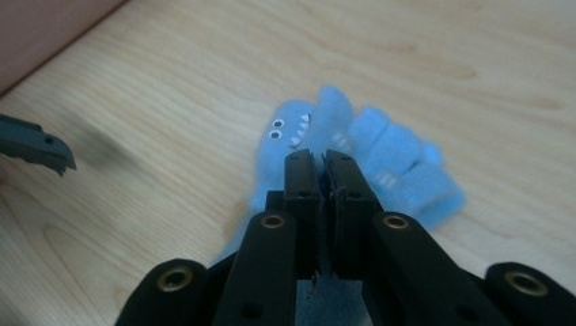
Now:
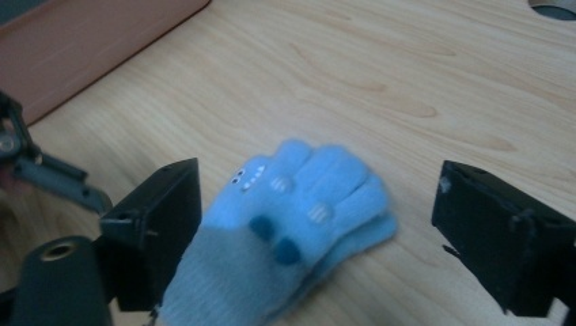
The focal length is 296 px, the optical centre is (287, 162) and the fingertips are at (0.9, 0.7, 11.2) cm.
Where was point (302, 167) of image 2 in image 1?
[351, 128]
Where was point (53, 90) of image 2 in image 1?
[1, 67]
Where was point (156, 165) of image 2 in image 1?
[164, 152]
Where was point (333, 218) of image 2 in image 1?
[403, 187]
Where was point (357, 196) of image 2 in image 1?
[421, 170]
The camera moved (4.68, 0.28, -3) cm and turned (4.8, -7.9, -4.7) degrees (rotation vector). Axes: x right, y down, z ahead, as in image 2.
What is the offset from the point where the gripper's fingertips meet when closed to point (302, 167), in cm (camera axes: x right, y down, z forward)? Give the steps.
Match in image 1: (351, 128)
Lens distortion: small
With the camera's turn undone = (351, 128) rotated by (-4.8, 7.9, 4.7) degrees = (396, 159)
Shift in x = 396 − 302 = 94 px
Pixels from centre = 396 − 287 = 109 px
Depth = (focal length × move right − pixels from centre × move ahead) ÷ shift = (296 × 4.68 − 109 × (-3)) ÷ 94 = (1385.28 − (-327)) ÷ 94 = 1712.28 ÷ 94 = 18.2 cm
Right of the camera = (x − centre x) × depth ÷ focal length = (302 − 287) × 18.2 ÷ 296 = 0.9 cm
Down from the camera = (y − centre y) × depth ÷ focal length = (167 − 162) × 18.2 ÷ 296 = 0.3 cm
Offset = (right, down, depth) − fingertips = (0.9, 0.3, 18.2) − (0.9, 0.7, 11.2) = (0.0, -0.4, 7.0) cm
Between the fingers? no
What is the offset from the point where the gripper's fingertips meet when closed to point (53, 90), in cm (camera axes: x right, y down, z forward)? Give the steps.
Match in image 1: (1, 67)
Lens distortion: small
With the camera's turn undone = (1, 67) rotated by (-4.8, 7.9, 4.7) degrees = (83, 84)
Shift in x = 83 − 53 = 30 px
Pixels from centre = 83 − 287 = -204 px
Depth = (focal length × move right − pixels from centre × move ahead) ÷ shift = (296 × 4.68 − (-204) × (-3)) ÷ 30 = (1385.28 − 612) ÷ 30 = 773.28 ÷ 30 = 25.8 cm
Right of the camera ≈ -20.6 cm
Down from the camera ≈ -6.4 cm
Offset = (right, down, depth) − fingertips = (-20.6, -6.4, 25.8) − (0.9, 0.7, 11.2) = (-21.5, -7.1, 14.6) cm
Between the fingers? no
